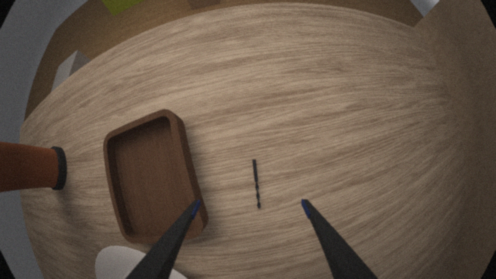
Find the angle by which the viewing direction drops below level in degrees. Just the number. 80
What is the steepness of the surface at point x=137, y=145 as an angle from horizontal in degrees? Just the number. 0
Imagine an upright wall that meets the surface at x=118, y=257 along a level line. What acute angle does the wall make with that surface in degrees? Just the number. 66
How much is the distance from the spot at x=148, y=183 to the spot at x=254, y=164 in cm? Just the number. 13.2
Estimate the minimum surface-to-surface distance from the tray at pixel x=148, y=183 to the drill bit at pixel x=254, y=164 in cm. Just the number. 5.8
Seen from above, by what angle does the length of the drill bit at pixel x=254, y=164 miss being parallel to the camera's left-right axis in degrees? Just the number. 84
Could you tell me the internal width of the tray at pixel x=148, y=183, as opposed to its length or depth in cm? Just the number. 10.5
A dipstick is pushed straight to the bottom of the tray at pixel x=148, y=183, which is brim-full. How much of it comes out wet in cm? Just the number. 1.7
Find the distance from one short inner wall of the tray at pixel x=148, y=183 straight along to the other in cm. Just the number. 13.1
